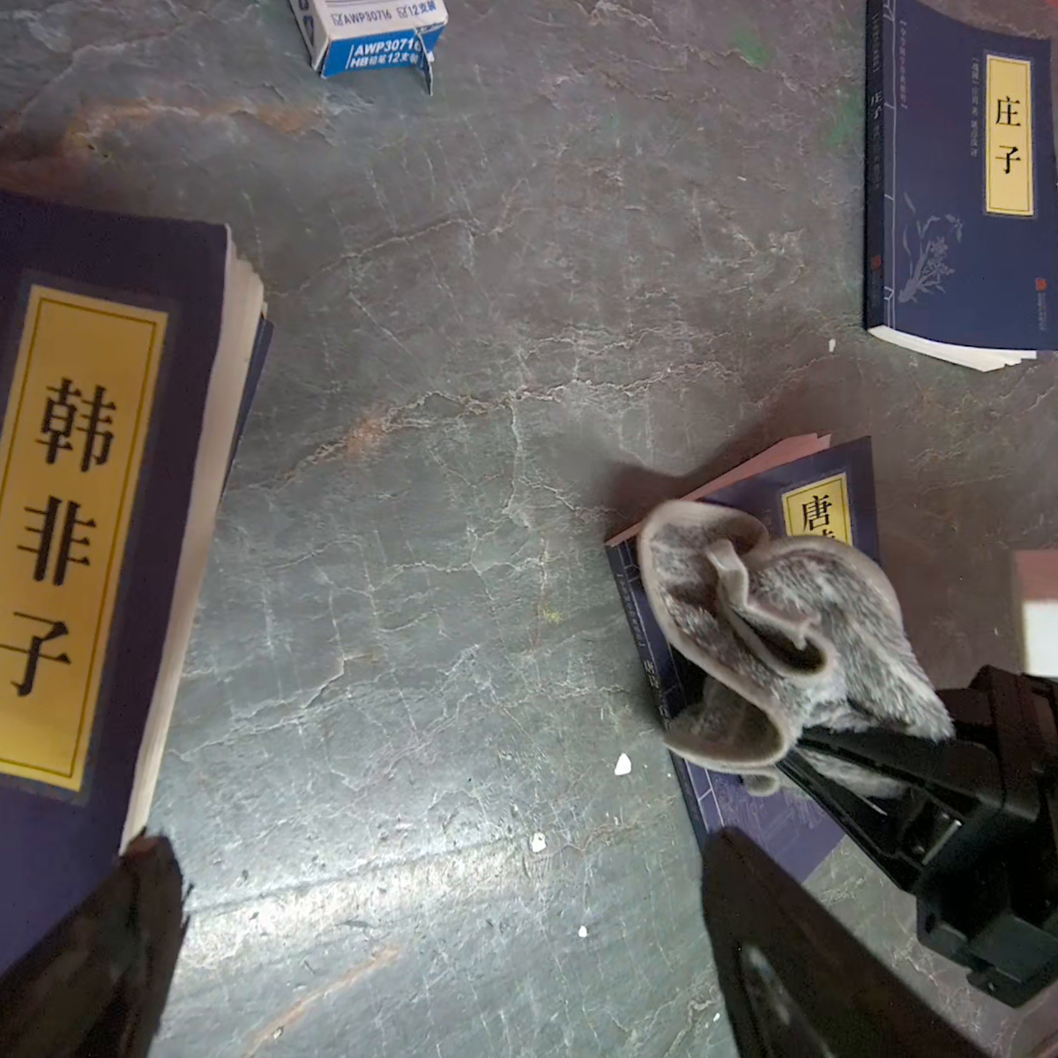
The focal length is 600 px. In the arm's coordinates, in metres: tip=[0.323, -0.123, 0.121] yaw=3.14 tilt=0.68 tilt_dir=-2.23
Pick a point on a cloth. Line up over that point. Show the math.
Cloth: pixel (778, 632)
Going straight down, the gripper lands at: (293, 708)
Error right in the picture ≈ 0.161 m
Error up in the picture ≈ 0.019 m
Picture right, in the arm's axes = (cos(yaw), sin(yaw)) = (cos(3.14), sin(3.14)) = (-1.000, 0.002)
Picture up, in the arm's axes = (-sin(yaw), cos(yaw)) = (-0.002, -1.000)
Move = error right × picture right + error up × picture up = 0.161 × (-1.000, 0.002) + 0.019 × (-0.002, -1.000) = (-0.161, -0.019) m
New position = tip + move = (0.323, -0.123) + (-0.161, -0.019) = (0.162, -0.142) m
Distance to move = √((-0.161)² + (-0.019)²) = 0.162 m
Already lined up (within 0.02 m)? 0.162 ≥ 0.02, so no
